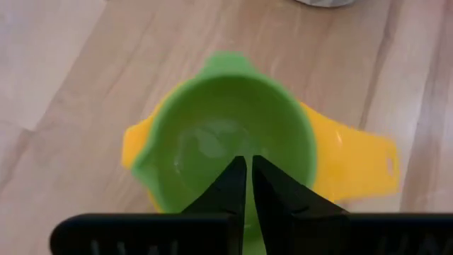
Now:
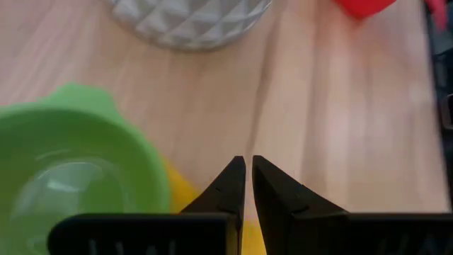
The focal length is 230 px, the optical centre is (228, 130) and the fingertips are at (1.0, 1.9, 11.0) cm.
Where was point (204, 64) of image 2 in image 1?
[332, 22]
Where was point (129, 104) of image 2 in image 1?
[266, 62]
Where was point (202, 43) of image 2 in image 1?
[332, 1]
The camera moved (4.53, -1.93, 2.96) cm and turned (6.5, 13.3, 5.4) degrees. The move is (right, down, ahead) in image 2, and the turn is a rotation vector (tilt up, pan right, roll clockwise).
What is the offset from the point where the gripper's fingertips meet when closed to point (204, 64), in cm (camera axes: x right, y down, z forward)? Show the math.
In image 1: (332, 22)
Lens distortion: small
Corrected for the turn = (332, 22) rotated by (-6.5, -13.3, -5.4) degrees = (262, 52)
Shift in x = 262 - 204 = 58 px
Pixels from centre = 262 - 228 = 34 px
Depth = (focal length · move right - pixels from centre · move ahead) / shift = (230 · 4.53 - 34 · 2.96) / 58 = (1041.9 - 100.64) / 58 = 941.26 / 58 = 16.2 cm
Right of the camera = (x - centre x) · depth / focal length = (204 - 228) · 16.2 / 230 = -1.7 cm
Down from the camera = (y - centre y) · depth / focal length = (64 - 130) · 16.2 / 230 = -4.6 cm
Offset = (right, down, depth) - fingertips = (-1.7, -4.6, 16.2) - (1.0, 1.9, 11.0) = (-2.7, -6.5, 5.2) cm
Between the fingers? no
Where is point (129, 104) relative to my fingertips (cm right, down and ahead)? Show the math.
In image 1: (266, 62)
Lens distortion: small
Corrected for the turn = (266, 62) rotated by (-6.5, -13.3, -5.4) degrees = (207, 89)
Shift in x = 207 - 129 = 78 px
Pixels from centre = 207 - 228 = -21 px
Depth = (focal length · move right - pixels from centre · move ahead) / shift = (230 · 4.53 - (-21) · 2.96) / 78 = (1041.9 - (-62.16)) / 78 = 1104.06 / 78 = 14.2 cm
Right of the camera = (x - centre x) · depth / focal length = (129 - 228) · 14.2 / 230 = -6.1 cm
Down from the camera = (y - centre y) · depth / focal length = (104 - 130) · 14.2 / 230 = -1.6 cm
Offset = (right, down, depth) - fingertips = (-6.1, -1.6, 14.2) - (1.0, 1.9, 11.0) = (-7.1, -3.5, 3.2) cm
Between the fingers? no
